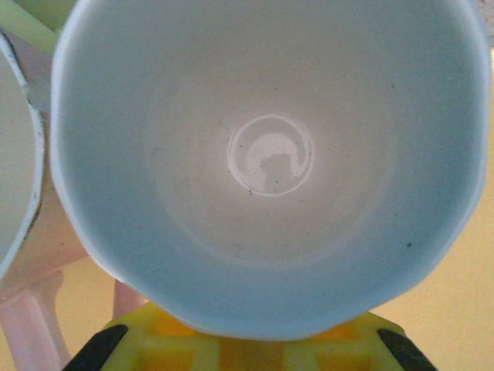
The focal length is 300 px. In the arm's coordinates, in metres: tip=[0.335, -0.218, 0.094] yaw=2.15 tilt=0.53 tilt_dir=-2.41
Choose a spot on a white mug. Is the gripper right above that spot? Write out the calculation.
White mug: pixel (268, 164)
Where the gripper would land: (251, 295)
Gap right in the picture ≈ 0.003 m
Gap up in the picture ≈ 0.047 m
Picture right, in the arm's axes = (cos(yaw), sin(yaw)) = (cos(2.15), sin(2.15)) = (-0.547, 0.837)
Picture up, in the arm's axes = (-sin(yaw), cos(yaw)) = (-0.837, -0.547)
Move = gap right × picture right + gap up × picture up = 0.003 × (-0.547, 0.837) + 0.047 × (-0.837, -0.547) = (-0.041, -0.023) m
Target = tip + move = (0.335, -0.218) + (-0.041, -0.023) = (0.294, -0.241) m
Length of the move = √((-0.041)² + (-0.023)²) = 0.047 m
Lined up (within 0.02 m)? 0.047 ≥ 0.02, so no
